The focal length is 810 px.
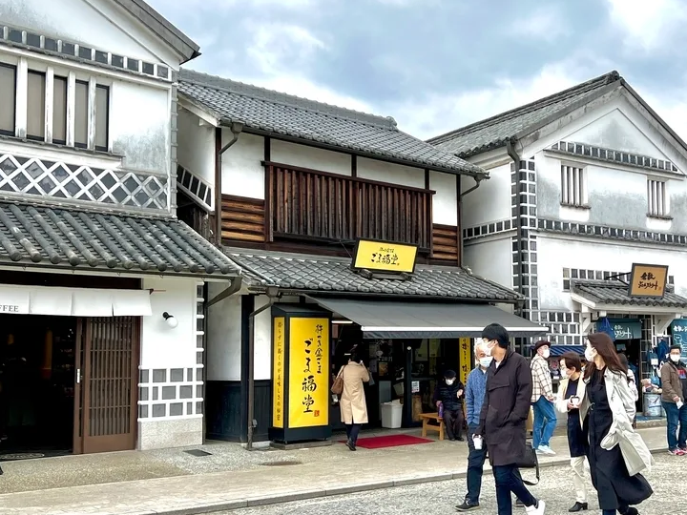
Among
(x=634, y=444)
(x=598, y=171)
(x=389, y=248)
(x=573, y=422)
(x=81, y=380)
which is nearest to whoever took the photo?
(x=634, y=444)

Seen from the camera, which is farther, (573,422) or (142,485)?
(142,485)

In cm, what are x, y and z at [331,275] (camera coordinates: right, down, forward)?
(-21, 34, 1533)

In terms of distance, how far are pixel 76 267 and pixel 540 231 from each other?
34.0 ft

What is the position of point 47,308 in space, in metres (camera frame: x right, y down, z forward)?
(-4.36, 0.77, 12.52)

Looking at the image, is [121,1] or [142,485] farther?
[121,1]

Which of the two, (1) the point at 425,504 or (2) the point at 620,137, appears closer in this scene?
(1) the point at 425,504

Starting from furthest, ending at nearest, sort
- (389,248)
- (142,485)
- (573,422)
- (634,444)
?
(389,248)
(142,485)
(573,422)
(634,444)

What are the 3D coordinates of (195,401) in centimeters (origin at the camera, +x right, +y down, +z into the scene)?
(-254, 250, 1422)

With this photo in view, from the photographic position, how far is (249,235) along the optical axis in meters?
15.4

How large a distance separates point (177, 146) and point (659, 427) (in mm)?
12406

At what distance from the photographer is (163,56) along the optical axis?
15024 mm

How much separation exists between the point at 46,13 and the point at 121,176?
111 inches

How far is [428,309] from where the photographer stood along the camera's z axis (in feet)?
52.0

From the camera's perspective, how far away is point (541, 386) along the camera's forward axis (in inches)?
527

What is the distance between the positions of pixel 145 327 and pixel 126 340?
36 cm

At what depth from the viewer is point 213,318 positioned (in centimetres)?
1548

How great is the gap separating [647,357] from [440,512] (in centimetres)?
1255

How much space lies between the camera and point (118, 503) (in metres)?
9.53

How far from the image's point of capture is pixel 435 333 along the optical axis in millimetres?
14440

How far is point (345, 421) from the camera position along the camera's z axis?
46.4 feet

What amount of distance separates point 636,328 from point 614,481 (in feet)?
45.0

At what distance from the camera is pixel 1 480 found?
11166 mm
